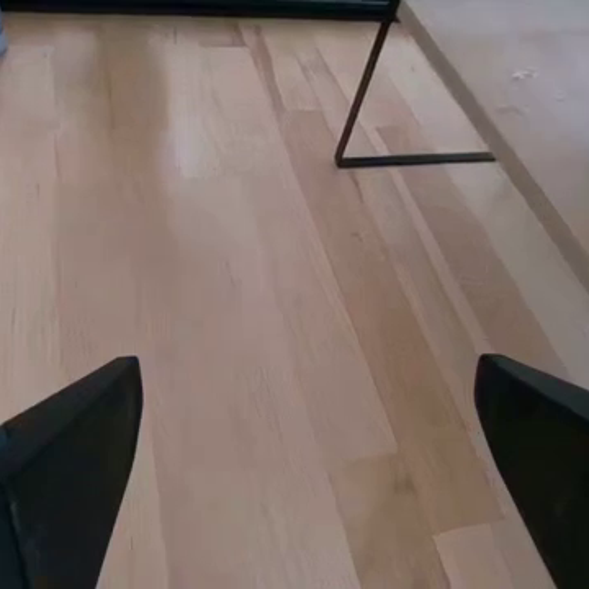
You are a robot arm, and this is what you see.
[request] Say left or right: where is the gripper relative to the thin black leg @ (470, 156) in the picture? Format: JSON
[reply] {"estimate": "left"}
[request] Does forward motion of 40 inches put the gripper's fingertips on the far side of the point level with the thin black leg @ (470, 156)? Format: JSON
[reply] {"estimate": true}
